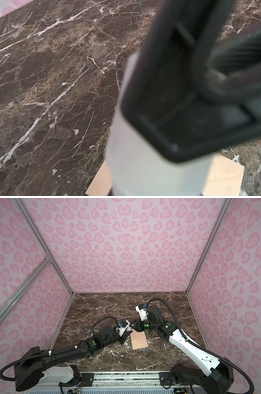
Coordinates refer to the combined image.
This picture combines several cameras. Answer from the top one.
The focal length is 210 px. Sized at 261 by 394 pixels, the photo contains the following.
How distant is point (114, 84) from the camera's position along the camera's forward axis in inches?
13.93

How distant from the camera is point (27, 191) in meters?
0.283

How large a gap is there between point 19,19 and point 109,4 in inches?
7.94

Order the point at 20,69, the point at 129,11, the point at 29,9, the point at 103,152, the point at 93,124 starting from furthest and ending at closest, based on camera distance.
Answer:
1. the point at 29,9
2. the point at 129,11
3. the point at 20,69
4. the point at 93,124
5. the point at 103,152

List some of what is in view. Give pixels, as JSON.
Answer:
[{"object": "white glue-stick tube", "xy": [154, 184]}]

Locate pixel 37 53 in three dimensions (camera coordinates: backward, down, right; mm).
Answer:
(-413, -81, -174)

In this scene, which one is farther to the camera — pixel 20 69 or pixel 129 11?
pixel 129 11

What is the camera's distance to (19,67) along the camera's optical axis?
398mm

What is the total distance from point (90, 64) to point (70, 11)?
17.3cm

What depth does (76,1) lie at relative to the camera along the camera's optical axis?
50.0 centimetres

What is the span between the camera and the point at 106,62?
15.07 inches

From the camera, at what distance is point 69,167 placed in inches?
11.44

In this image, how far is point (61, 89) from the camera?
359 millimetres

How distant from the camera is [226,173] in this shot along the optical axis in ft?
0.854

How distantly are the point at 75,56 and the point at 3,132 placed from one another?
0.155 metres

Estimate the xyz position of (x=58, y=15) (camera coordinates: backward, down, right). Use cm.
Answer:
(-47.6, -17.6, -16.0)

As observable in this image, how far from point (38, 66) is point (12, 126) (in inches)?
4.33

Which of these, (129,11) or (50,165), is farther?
(129,11)
